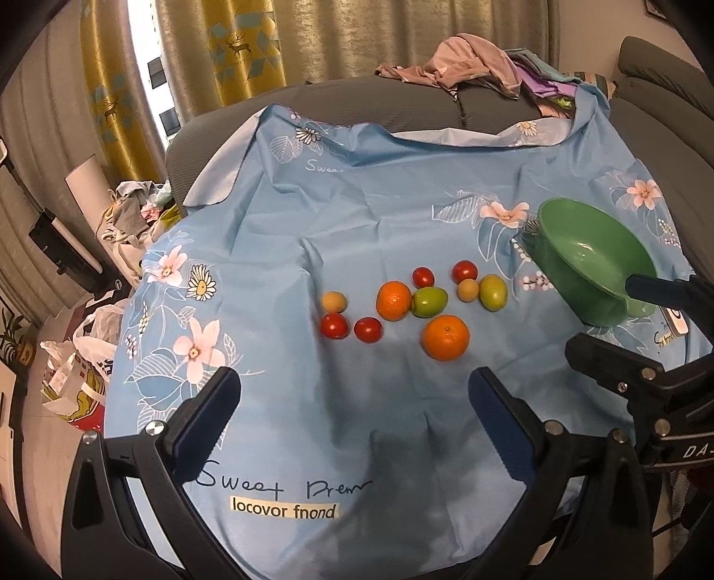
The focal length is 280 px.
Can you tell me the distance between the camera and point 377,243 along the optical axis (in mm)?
386

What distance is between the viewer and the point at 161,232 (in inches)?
21.38

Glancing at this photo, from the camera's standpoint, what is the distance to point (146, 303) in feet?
1.10

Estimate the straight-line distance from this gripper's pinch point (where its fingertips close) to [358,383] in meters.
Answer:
0.14

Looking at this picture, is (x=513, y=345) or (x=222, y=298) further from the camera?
(x=222, y=298)

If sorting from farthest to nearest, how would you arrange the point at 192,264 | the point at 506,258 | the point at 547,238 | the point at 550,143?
the point at 550,143 → the point at 192,264 → the point at 506,258 → the point at 547,238

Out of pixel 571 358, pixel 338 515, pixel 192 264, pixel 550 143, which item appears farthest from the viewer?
pixel 550 143

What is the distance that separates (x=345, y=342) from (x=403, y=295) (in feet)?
0.26

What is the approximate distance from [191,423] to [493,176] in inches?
24.51

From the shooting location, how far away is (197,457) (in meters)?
0.07

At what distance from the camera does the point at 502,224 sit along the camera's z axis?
0.35 metres

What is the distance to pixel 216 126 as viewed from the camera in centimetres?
50.4

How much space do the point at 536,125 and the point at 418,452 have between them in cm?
77.6

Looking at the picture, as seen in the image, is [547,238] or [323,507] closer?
[323,507]

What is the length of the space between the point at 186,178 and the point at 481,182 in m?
0.67

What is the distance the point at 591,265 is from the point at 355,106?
579 mm

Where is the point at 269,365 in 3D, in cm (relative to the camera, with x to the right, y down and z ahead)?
(-9.5, 8.0, 27.7)

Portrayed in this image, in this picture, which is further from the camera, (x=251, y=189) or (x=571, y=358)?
(x=251, y=189)

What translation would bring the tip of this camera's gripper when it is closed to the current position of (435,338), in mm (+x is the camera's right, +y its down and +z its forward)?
(73, 9, 117)

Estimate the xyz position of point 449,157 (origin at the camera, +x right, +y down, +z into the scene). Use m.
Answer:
(0.221, -0.323, 0.578)

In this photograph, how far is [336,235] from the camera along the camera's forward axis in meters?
0.38

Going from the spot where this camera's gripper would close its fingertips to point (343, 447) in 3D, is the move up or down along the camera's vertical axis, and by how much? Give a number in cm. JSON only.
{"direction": "down", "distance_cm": 9.0}

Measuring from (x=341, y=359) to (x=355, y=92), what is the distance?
0.60 metres

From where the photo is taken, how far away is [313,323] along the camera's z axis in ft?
0.91

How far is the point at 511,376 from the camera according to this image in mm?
213

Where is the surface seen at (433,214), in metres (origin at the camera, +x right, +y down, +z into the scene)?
(0.113, -0.114, 0.386)

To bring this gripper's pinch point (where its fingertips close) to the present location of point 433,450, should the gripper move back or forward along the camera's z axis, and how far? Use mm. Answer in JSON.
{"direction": "forward", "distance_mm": 53}
